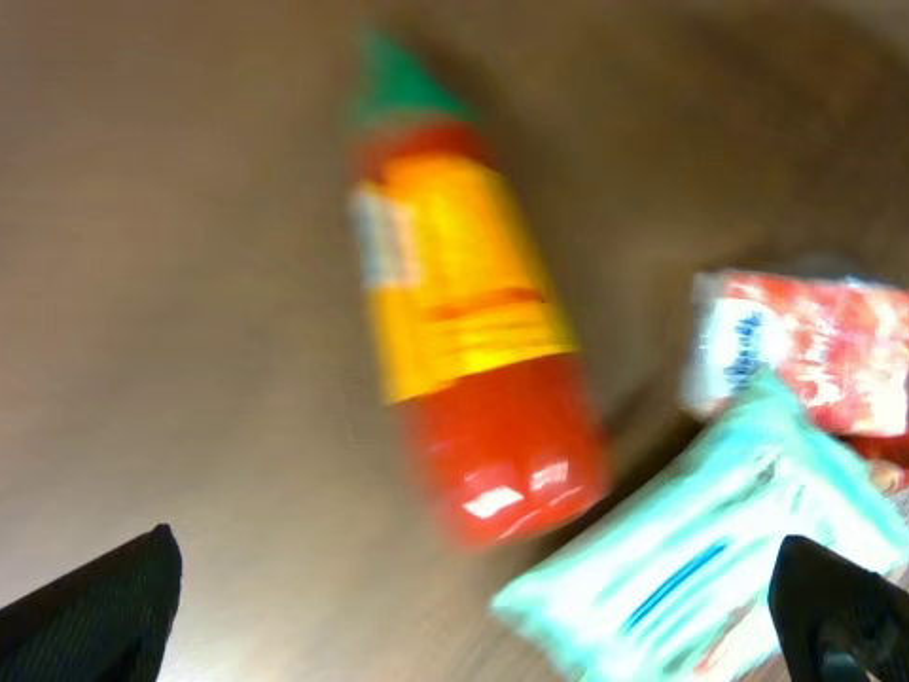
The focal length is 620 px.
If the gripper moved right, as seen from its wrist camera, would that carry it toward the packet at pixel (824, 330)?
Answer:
yes
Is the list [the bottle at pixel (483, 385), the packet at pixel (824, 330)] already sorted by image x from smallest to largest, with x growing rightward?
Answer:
yes
